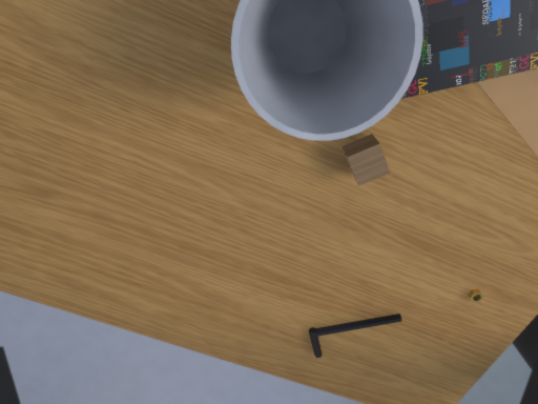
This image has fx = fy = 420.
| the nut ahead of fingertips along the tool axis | 21.5 cm |
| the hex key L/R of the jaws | Right |
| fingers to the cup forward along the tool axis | 20.4 cm |
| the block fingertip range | 19.8 cm |
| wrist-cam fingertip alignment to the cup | 3.1 cm right, 4.9 cm up |
